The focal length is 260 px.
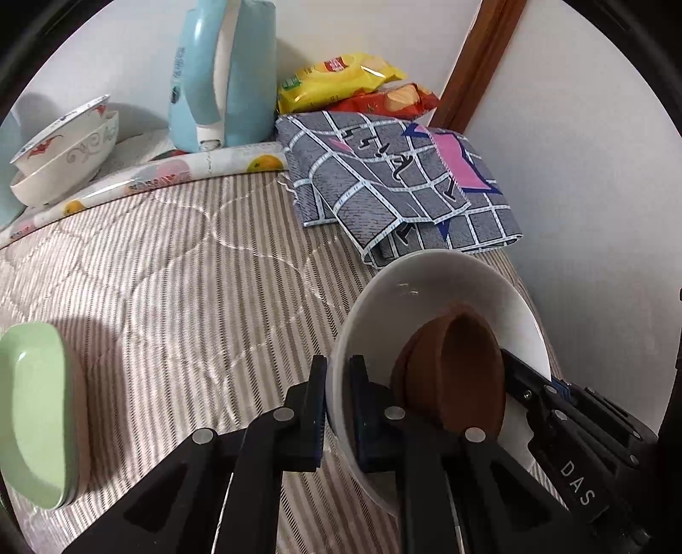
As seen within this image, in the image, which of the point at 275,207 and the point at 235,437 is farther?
the point at 275,207

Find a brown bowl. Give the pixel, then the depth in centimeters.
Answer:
(457, 375), 11.5 centimeters

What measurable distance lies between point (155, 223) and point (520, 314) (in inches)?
11.71

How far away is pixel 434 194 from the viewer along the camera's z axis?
0.252m

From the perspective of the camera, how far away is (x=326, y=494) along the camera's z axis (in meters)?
0.132

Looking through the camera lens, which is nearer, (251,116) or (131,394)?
(131,394)

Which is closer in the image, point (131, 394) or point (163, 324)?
point (131, 394)

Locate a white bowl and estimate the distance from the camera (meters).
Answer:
[429, 289], 0.126 meters

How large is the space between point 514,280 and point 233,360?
0.317 m

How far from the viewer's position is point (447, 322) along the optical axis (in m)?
0.097

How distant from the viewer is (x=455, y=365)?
0.381ft

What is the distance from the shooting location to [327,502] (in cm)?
12.9

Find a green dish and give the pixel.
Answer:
(34, 408)

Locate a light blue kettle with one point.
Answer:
(221, 76)

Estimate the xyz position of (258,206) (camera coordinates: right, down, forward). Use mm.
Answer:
(-76, -87, 235)

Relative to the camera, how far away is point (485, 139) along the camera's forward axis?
381mm

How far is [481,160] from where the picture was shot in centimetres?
28.3

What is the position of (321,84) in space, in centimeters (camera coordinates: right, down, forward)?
(-2.0, -27.8, 25.9)

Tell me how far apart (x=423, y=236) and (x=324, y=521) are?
0.260m

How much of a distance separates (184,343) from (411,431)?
6.26 inches

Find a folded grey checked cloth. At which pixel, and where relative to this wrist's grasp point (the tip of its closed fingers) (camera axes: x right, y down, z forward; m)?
(396, 180), offset (0.060, -0.151, 0.108)

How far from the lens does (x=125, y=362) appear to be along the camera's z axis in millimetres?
141
